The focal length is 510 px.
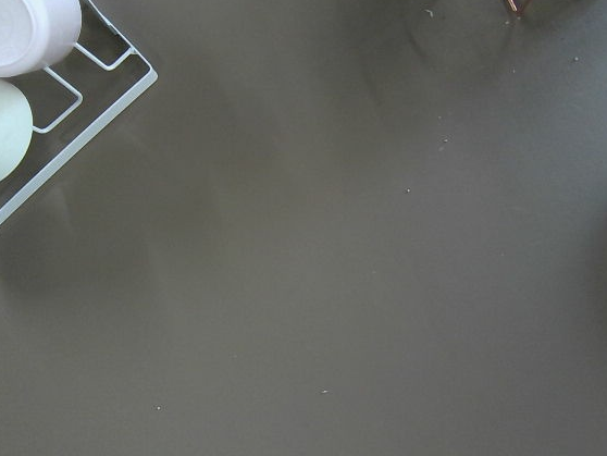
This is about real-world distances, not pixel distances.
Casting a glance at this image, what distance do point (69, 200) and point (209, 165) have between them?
117mm

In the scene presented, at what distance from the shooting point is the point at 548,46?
1.321 feet

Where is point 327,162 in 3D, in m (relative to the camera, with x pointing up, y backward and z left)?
(0.051, -0.397, -0.019)

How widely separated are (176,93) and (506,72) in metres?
0.262

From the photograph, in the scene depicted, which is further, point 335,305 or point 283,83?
point 283,83

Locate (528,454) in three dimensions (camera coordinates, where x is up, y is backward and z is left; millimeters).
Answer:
(-161, -361, -159)

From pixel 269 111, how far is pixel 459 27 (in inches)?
6.52

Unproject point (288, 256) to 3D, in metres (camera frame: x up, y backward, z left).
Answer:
(-0.022, -0.388, 0.011)

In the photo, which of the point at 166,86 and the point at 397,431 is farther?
the point at 166,86

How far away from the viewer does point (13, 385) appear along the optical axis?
0.382 m

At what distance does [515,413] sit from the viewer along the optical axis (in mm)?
366

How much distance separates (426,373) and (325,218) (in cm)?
13.7

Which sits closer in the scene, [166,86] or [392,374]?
[392,374]

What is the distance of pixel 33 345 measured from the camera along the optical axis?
0.386 m

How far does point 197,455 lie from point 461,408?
0.644 feet

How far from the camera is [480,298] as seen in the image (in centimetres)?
37.8

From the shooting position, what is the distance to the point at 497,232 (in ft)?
1.260

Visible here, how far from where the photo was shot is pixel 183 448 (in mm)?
371

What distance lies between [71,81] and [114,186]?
0.098 meters

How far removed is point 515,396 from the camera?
0.367 meters

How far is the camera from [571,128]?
15.47 inches
